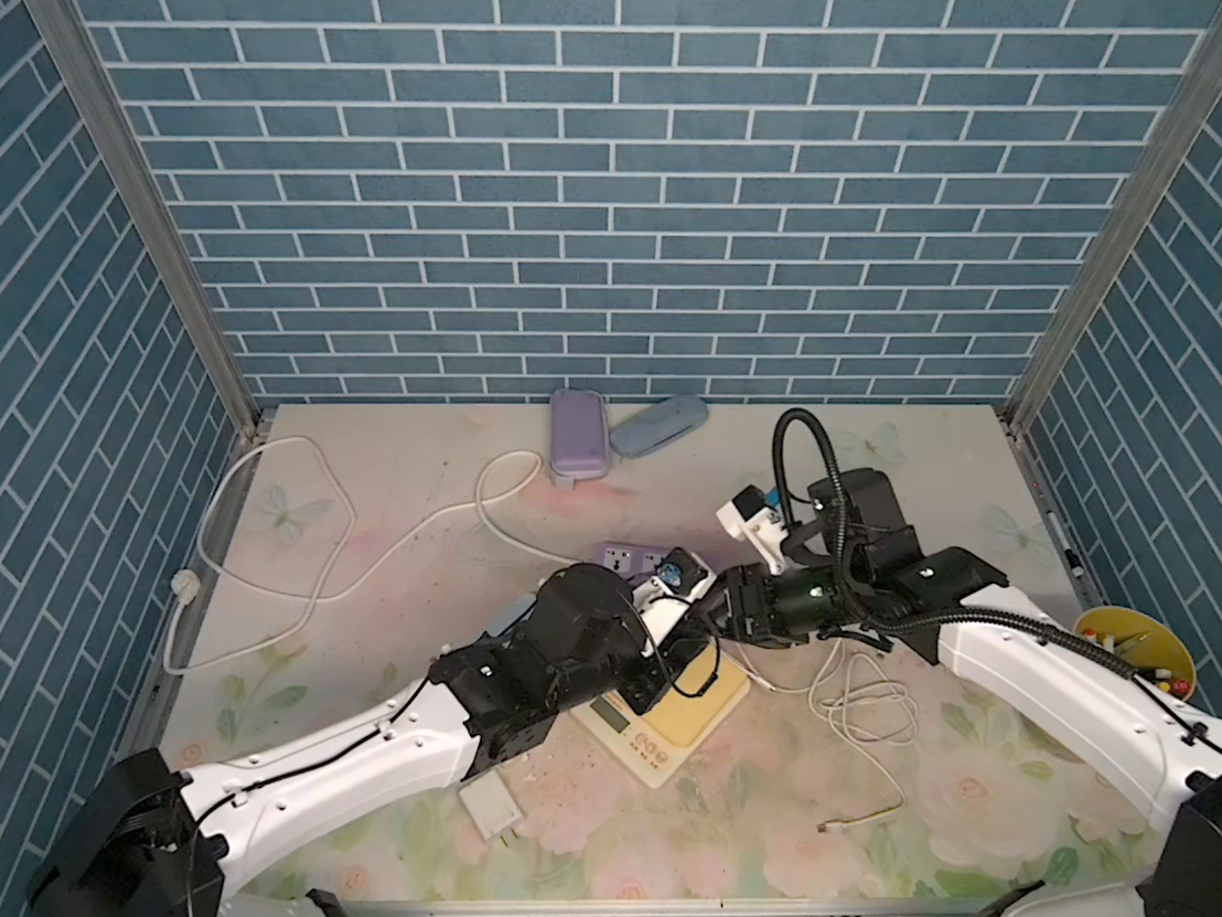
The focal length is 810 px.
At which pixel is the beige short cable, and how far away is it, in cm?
(892, 809), 85.6 cm
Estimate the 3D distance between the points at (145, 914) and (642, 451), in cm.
85.7
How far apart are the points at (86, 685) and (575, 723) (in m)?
0.54
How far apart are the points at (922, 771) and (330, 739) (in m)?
0.67
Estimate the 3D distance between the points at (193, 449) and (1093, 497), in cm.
124.1
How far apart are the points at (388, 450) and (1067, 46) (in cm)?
96.1
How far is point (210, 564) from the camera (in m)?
1.07
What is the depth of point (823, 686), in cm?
94.6
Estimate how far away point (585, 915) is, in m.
0.82
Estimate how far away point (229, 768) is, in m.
0.46
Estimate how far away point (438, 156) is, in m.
0.96
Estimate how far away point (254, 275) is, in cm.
108.4
